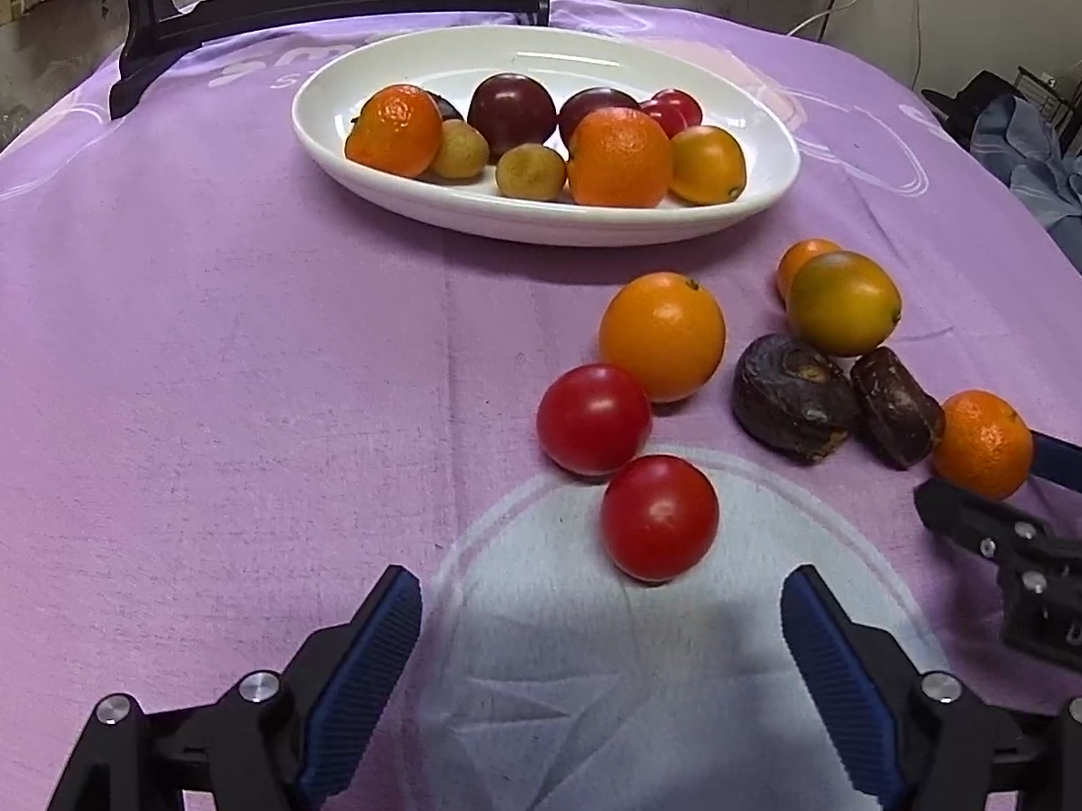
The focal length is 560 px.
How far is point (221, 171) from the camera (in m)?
0.211
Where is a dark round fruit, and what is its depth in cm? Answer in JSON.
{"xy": [514, 109], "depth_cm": 20.9}
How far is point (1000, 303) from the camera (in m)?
0.264
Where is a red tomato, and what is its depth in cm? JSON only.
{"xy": [660, 507], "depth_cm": 13.0}
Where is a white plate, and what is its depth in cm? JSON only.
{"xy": [449, 64], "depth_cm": 28.6}
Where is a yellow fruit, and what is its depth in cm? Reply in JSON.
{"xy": [842, 301], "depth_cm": 16.6}
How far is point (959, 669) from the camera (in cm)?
13.8
